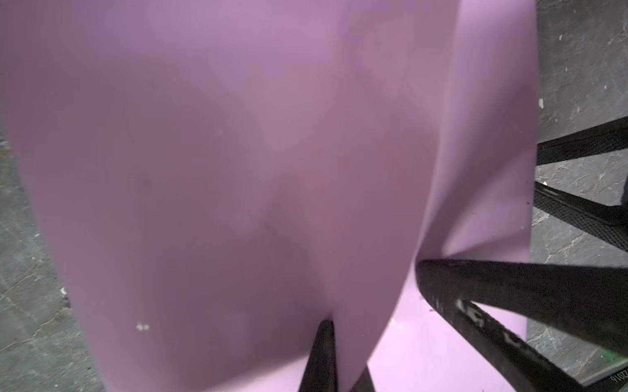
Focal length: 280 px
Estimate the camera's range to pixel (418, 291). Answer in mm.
Maybe 105 millimetres.

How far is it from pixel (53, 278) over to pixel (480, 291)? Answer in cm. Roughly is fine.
Best guess: 20 centimetres.

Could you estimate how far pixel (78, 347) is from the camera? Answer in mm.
Looks like 167 millimetres.

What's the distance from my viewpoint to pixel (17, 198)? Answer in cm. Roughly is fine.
I'd say 14 centimetres.

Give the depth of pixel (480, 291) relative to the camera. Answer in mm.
Somewhere near 77 millimetres.

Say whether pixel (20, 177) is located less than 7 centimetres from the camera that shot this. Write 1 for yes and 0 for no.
0

